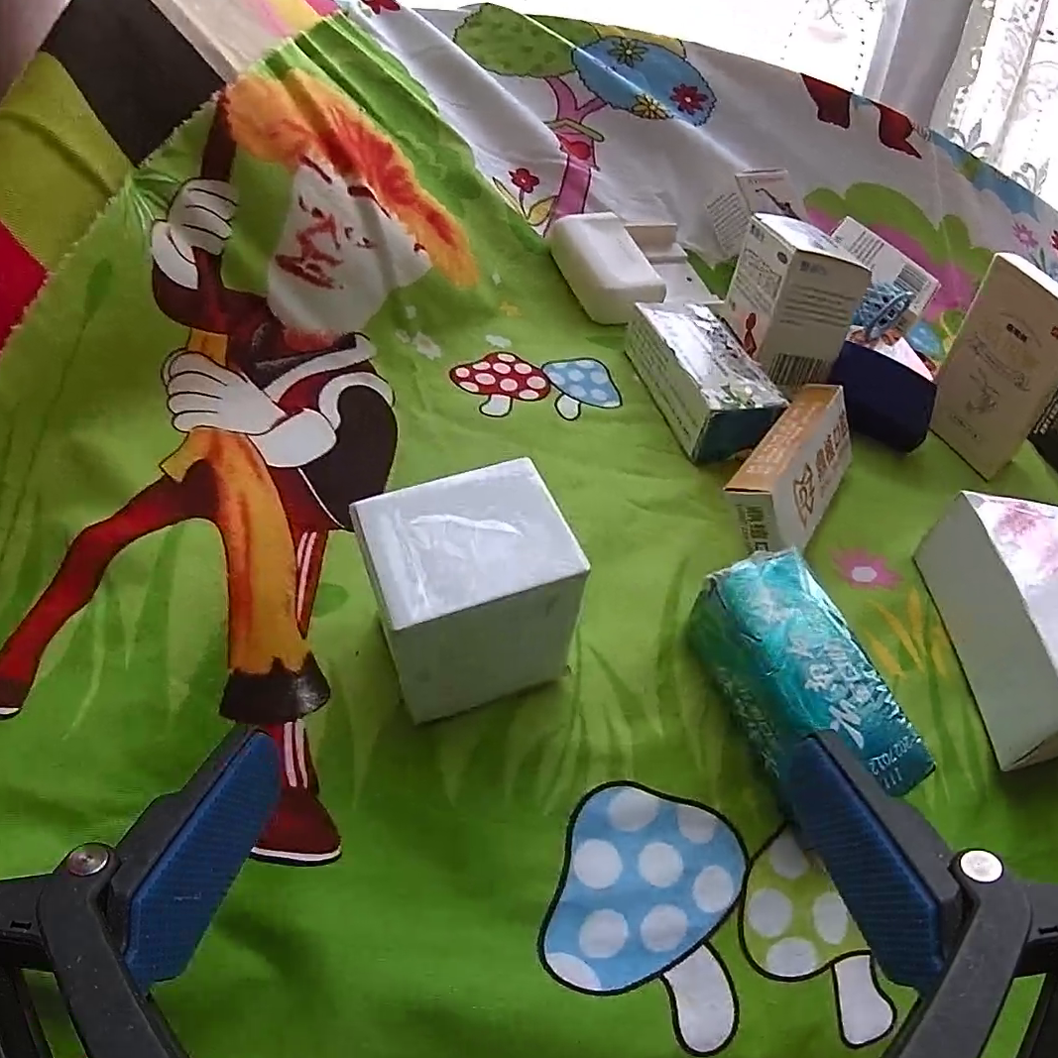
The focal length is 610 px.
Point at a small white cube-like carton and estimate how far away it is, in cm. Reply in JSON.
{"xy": [475, 562], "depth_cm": 11.5}
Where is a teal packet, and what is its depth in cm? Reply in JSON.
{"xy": [778, 647], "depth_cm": 13.2}
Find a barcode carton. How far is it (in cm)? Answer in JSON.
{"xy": [794, 294], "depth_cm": 20.1}
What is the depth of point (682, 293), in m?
0.29
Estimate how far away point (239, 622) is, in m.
0.13
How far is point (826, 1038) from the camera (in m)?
0.09
